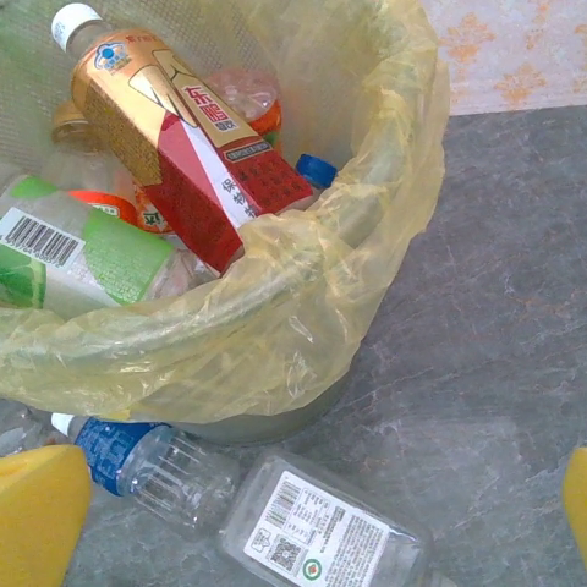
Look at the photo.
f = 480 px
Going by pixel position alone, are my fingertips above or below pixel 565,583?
Above.
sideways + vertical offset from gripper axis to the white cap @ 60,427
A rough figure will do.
Left 22 centimetres; down 20 centimetres.
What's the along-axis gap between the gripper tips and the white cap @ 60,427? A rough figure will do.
24 centimetres.
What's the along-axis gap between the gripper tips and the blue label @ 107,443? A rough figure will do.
20 centimetres.
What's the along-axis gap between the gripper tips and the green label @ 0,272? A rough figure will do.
12 centimetres.
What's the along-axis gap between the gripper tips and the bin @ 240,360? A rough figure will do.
9 centimetres.
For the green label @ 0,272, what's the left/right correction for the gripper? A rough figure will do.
Left 14 centimetres.
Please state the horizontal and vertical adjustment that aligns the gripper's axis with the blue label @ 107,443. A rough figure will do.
Left 16 centimetres; down 19 centimetres.
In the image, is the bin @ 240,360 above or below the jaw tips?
Above.
